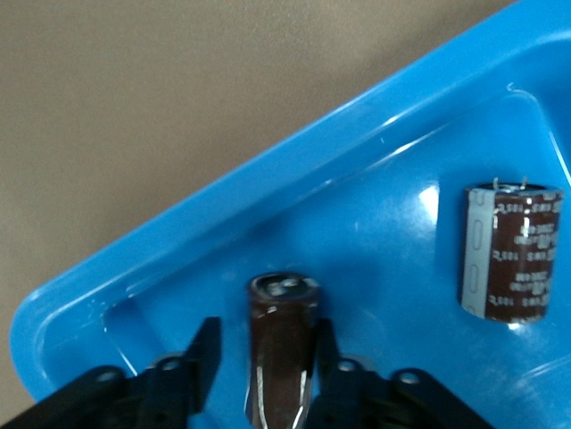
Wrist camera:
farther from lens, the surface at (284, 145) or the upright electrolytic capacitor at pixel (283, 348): the upright electrolytic capacitor at pixel (283, 348)
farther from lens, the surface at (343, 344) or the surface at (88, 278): the surface at (343, 344)
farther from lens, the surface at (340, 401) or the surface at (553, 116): the surface at (553, 116)
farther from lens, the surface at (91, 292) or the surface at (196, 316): the surface at (196, 316)
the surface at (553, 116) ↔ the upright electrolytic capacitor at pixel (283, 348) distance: 130 millimetres
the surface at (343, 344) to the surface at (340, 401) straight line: 65 millimetres
